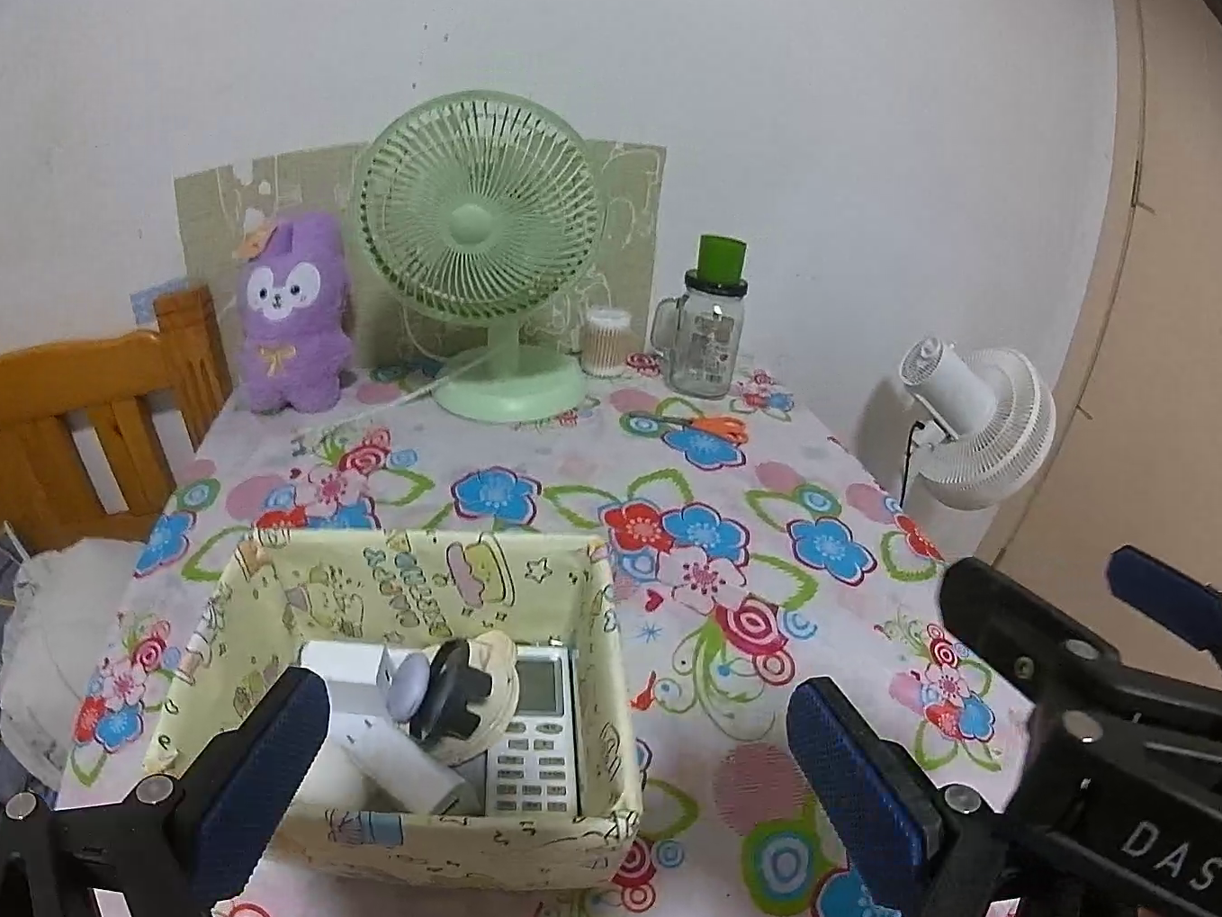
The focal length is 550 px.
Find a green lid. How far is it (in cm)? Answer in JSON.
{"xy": [723, 258], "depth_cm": 53.0}
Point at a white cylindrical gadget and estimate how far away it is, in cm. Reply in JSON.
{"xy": [377, 754], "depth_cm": 23.0}
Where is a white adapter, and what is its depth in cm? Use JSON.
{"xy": [345, 669], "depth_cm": 27.1}
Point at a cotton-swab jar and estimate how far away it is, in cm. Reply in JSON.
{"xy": [606, 340], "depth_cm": 63.3}
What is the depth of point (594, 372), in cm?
65.9
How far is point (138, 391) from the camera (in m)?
0.563
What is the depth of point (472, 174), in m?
0.374
